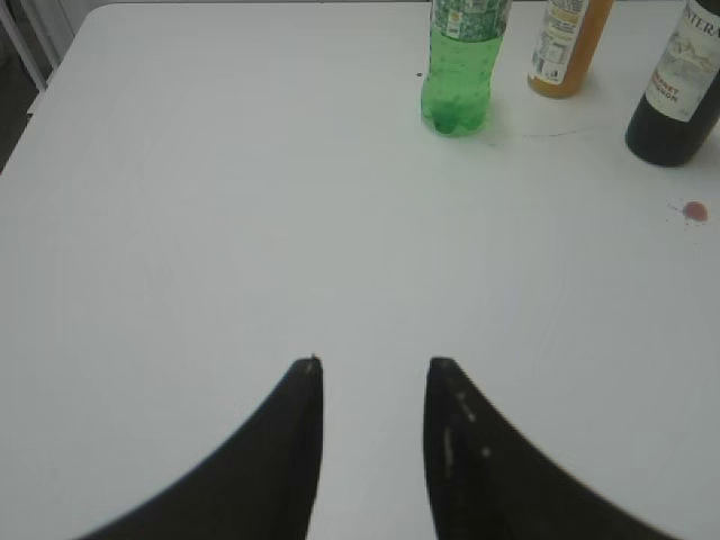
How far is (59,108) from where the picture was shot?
0.46 metres

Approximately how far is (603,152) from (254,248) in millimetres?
296

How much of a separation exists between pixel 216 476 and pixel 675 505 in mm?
293

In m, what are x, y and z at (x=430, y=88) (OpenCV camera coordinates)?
(0.053, -0.132, 0.441)

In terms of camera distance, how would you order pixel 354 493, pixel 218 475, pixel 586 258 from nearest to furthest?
pixel 218 475 < pixel 354 493 < pixel 586 258

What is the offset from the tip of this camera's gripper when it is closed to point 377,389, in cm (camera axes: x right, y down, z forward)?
(0.6, 4.5, 19.4)

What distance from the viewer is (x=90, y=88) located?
1.566ft

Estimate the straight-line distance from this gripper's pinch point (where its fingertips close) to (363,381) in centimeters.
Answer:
20.1

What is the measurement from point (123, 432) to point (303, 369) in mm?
226

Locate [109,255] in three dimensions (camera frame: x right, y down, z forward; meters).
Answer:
(-0.167, 0.001, 0.365)

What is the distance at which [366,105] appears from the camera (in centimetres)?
48.2

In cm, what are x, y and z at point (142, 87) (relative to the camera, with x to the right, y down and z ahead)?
(-19.1, -14.5, 48.2)

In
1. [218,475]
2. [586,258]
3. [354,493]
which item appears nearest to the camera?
[218,475]

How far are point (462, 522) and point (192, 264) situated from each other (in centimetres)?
31.0

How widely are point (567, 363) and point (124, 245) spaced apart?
29.3 cm

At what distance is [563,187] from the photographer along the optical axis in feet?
1.41

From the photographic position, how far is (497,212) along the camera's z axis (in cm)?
40.8

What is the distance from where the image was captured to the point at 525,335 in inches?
13.48

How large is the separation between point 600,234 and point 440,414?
343mm

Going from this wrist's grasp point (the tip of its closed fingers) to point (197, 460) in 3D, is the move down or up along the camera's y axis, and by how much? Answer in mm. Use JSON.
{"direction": "down", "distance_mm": 74}

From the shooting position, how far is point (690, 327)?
1.163 ft

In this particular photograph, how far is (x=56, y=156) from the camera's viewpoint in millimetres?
423

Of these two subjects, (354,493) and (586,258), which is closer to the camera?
(354,493)

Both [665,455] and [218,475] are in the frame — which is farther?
[665,455]

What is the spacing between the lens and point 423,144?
452 mm

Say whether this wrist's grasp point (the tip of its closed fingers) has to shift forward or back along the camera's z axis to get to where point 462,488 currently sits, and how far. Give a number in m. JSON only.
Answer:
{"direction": "back", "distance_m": 0.037}
